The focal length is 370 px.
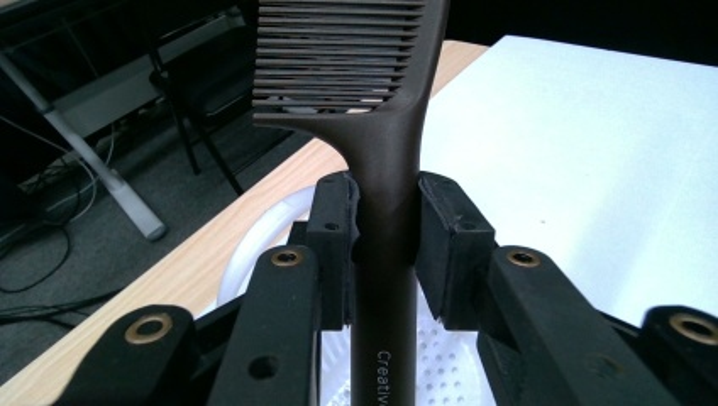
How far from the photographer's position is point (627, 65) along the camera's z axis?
0.401 meters

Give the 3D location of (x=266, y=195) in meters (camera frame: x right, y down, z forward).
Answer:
(-0.097, -0.008, 0.385)

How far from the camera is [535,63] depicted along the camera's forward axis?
1.411 feet

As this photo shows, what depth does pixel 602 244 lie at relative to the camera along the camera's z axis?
0.864 ft

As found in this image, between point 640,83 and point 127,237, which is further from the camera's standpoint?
point 127,237

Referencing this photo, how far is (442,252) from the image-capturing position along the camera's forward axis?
80mm

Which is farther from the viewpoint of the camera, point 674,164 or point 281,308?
point 674,164

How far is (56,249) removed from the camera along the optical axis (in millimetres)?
1311

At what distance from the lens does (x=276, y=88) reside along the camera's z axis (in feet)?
0.293

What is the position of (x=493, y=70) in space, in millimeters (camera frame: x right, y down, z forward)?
(159, -158, 433)

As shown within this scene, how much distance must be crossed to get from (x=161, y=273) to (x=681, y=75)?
0.550 m

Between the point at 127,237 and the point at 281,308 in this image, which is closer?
the point at 281,308

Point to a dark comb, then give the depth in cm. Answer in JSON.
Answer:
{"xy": [385, 170], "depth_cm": 9.2}

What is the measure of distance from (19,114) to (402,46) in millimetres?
1703

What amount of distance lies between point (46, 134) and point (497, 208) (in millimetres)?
1721

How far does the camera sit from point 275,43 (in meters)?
0.088

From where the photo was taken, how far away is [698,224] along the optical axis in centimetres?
26.2
